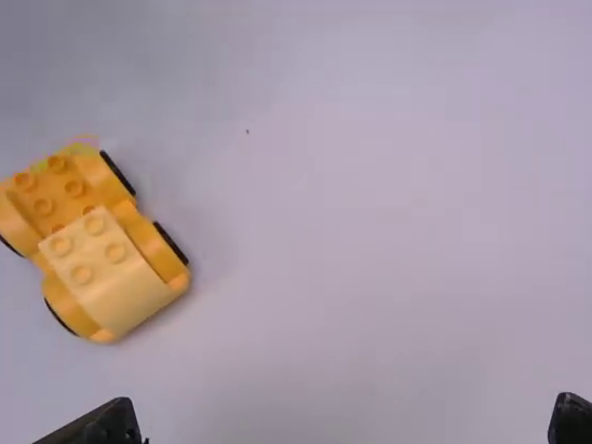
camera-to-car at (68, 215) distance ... 20.2 cm
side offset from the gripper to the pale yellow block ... 10.9 cm to the left
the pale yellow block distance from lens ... 18.3 cm
